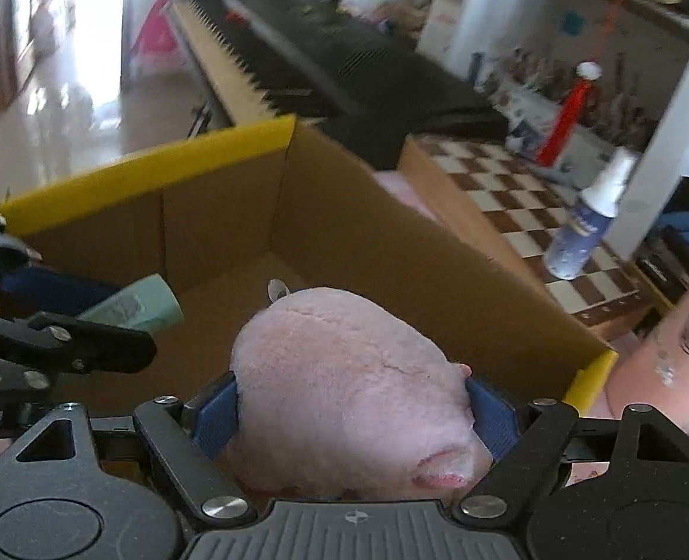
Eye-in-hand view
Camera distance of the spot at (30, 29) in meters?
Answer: About 2.023 metres.
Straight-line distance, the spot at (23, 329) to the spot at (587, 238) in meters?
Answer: About 0.348 metres.
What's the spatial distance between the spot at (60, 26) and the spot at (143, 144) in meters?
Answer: About 1.499 metres.
